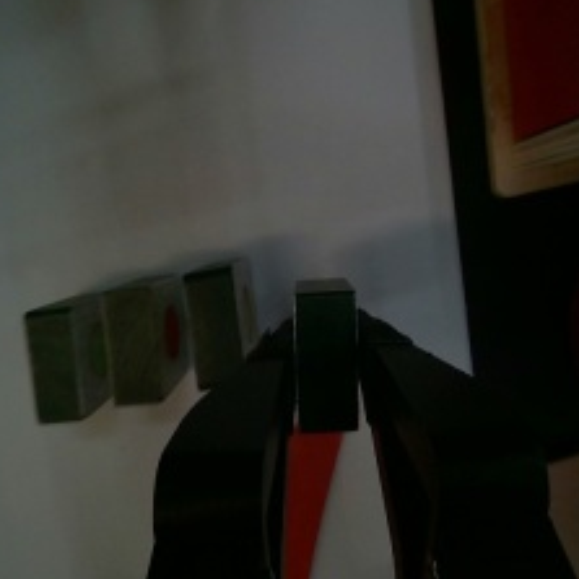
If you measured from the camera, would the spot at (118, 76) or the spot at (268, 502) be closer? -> The spot at (268, 502)
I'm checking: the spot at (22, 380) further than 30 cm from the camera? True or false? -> False
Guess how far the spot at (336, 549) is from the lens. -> 20.1 cm
